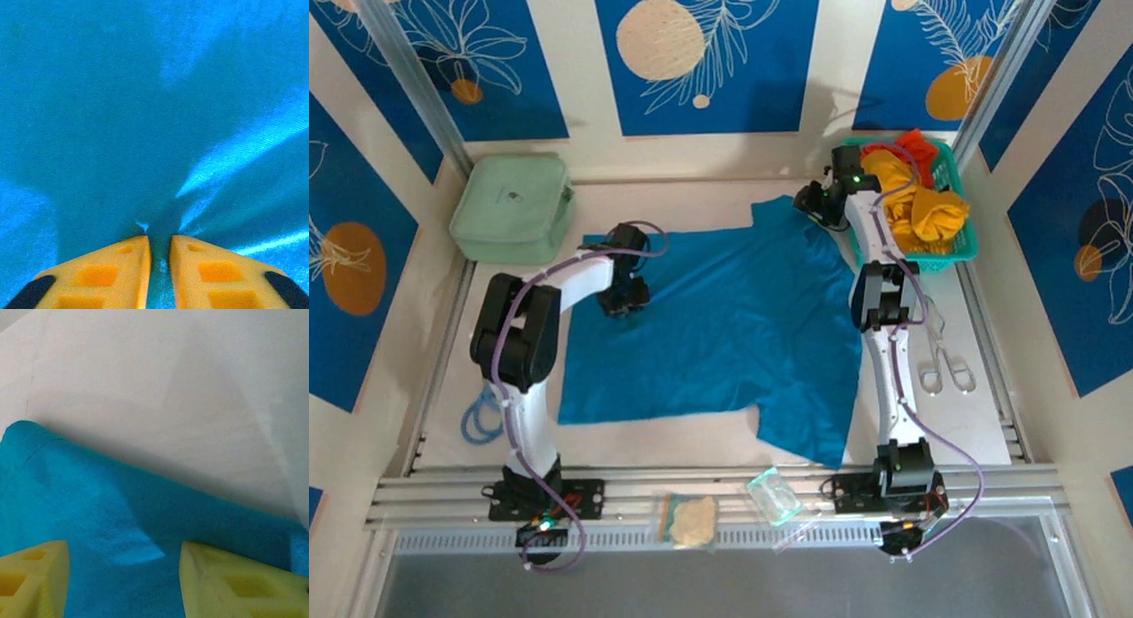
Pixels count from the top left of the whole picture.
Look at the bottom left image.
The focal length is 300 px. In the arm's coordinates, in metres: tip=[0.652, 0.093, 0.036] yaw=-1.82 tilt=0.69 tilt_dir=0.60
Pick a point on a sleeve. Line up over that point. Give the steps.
Sleeve: pixel (109, 495)
Spot straight below the gripper: (137, 549)
Offset right in the image ≈ -0.011 m
Offset up in the image ≈ 0.018 m
Image right, in the arm's axes = (cos(yaw), sin(yaw)) = (cos(-1.82), sin(-1.82)) = (-0.247, -0.969)
Image up, in the arm's axes = (-sin(yaw), cos(yaw)) = (0.969, -0.247)
Move = offset right × image right + offset up × image up = -0.011 × (-0.247, -0.969) + 0.018 × (0.969, -0.247) = (0.020, 0.006) m
Goal = tip + move = (0.652, 0.093) + (0.020, 0.006) = (0.672, 0.099) m
Length of the move = √(0.020² + 0.006²) = 0.021 m
Lined up before the move (within 0.02 m)? 0.021 ≥ 0.02, so no
